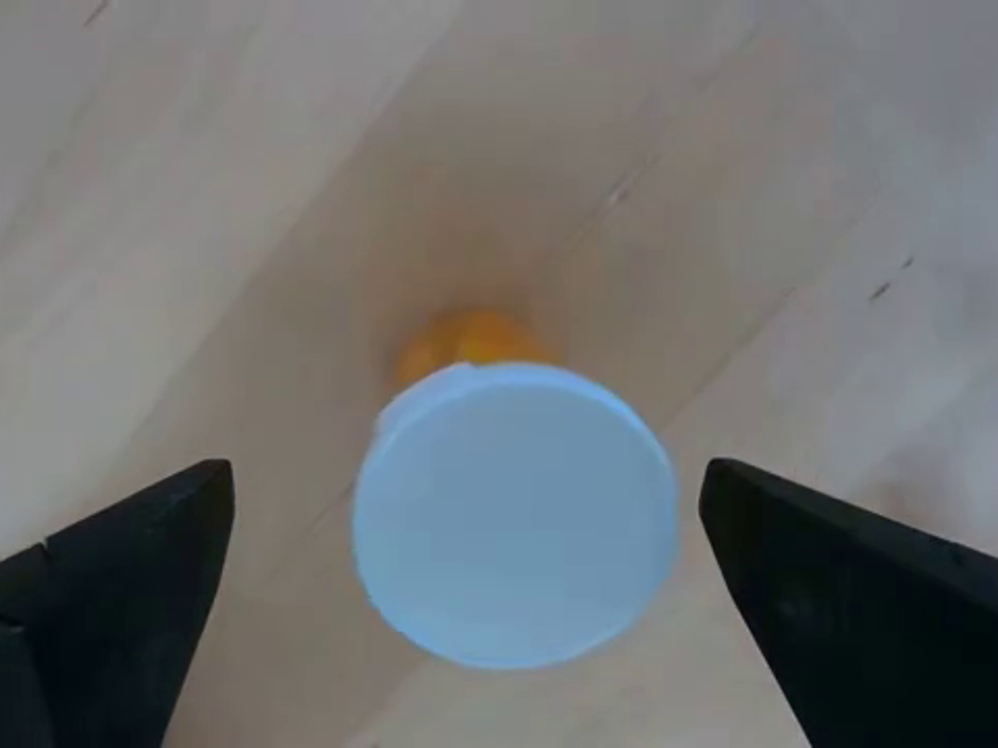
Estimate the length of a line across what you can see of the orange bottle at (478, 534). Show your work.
Real span ≈ 4.5 cm
Edge pixels: (401, 634), (598, 382)
Span in the image = √((598 − 401)² + (634 − 382)²) = 320 px
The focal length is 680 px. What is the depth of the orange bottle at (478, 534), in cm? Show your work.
Depth = focal length × real span ÷ span in the image = 680 × 4.5 ÷ 320 = 9.6 cm
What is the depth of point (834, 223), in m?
0.14
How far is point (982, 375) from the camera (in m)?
0.15
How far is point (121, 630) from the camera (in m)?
0.07
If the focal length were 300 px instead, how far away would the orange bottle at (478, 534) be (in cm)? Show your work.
Depth = focal length × real span ÷ span in the image = 300 × 4.5 ÷ 320 = 4.2 cm
